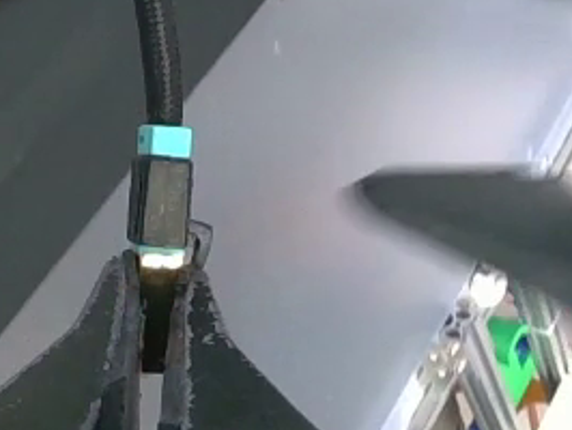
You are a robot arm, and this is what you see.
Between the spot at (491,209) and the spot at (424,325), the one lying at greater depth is the spot at (424,325).
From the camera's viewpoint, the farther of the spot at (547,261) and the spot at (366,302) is the spot at (366,302).
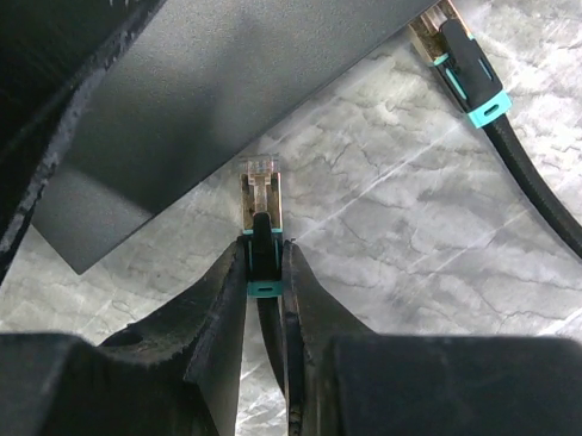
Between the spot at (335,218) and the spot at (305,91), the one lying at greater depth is the spot at (335,218).
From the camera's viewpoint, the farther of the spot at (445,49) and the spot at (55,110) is the spot at (445,49).
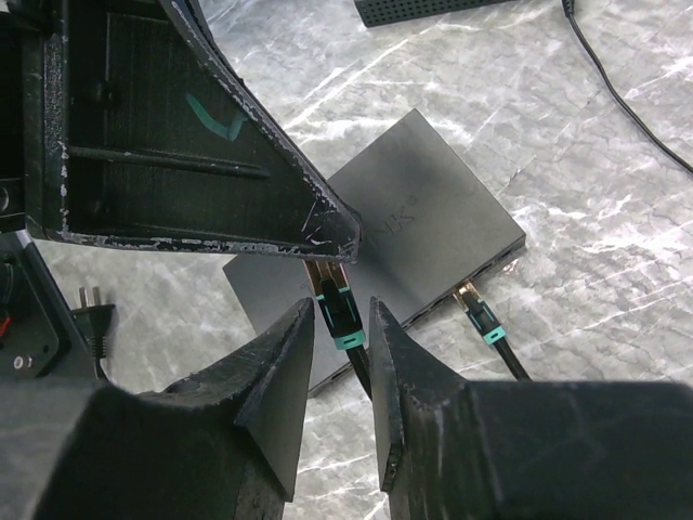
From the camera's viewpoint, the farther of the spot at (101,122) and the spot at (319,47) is the spot at (319,47).
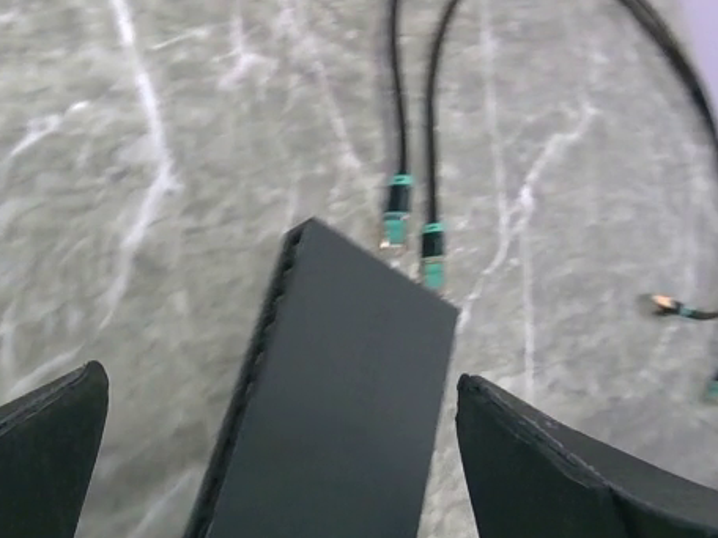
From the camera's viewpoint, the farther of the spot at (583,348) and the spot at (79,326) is the spot at (583,348).
